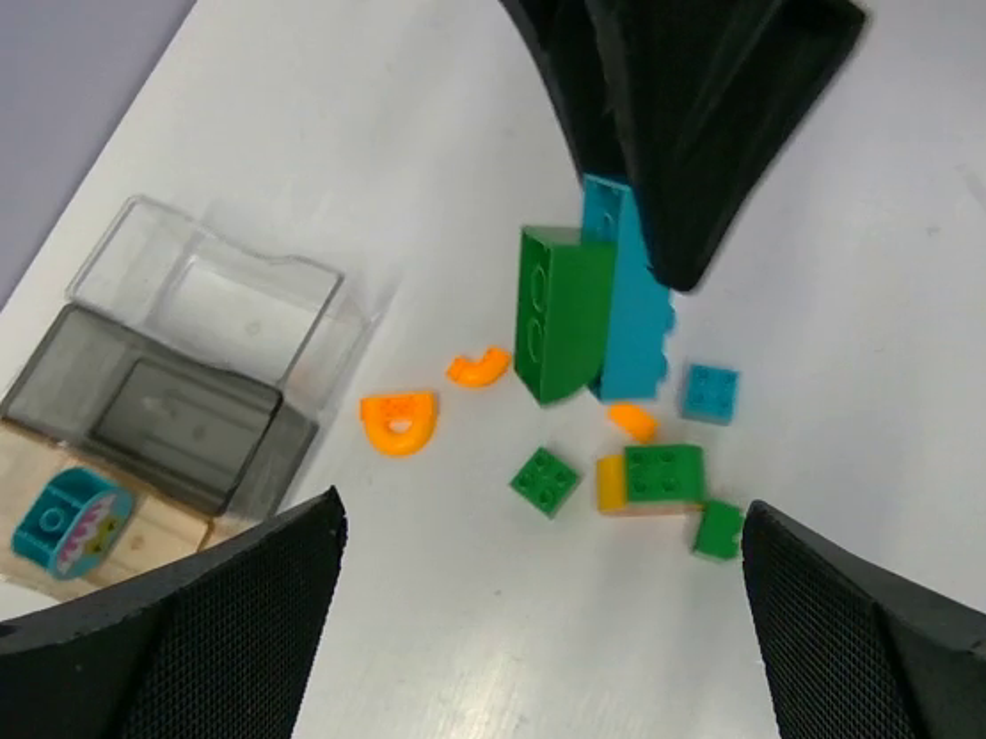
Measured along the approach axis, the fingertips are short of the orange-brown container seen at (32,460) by seventeen centimetres.
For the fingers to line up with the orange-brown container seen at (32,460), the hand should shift thirty-three centimetres to the left.
